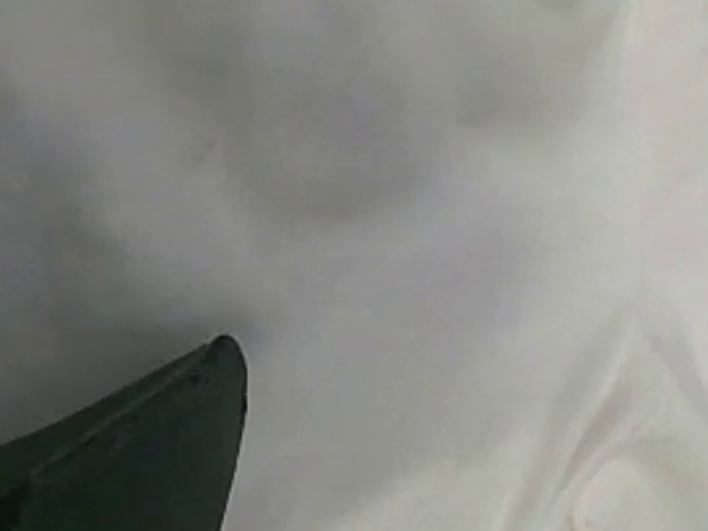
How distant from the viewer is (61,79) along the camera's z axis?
141 millimetres

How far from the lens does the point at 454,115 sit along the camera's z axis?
0.190m

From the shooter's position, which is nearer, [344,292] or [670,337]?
[344,292]

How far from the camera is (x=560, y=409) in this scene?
0.774ft

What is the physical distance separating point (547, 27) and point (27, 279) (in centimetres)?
10.7

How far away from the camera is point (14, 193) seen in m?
0.143

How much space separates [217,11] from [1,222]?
1.61 inches

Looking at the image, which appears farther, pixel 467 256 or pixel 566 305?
pixel 566 305

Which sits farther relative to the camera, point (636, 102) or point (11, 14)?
point (636, 102)

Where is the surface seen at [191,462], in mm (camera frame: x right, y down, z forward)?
(-20, 25, 133)

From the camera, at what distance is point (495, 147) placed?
200 mm

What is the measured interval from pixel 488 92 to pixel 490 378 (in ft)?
0.205

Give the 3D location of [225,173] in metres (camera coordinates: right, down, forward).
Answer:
(-0.019, -0.014, 0.162)

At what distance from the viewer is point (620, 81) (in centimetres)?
21.6

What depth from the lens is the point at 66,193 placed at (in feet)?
0.480

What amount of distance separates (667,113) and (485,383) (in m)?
0.079

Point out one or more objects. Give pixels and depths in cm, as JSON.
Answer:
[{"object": "t-shirt", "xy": [308, 63], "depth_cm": 16.4}]

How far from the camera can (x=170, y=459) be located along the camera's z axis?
0.126m
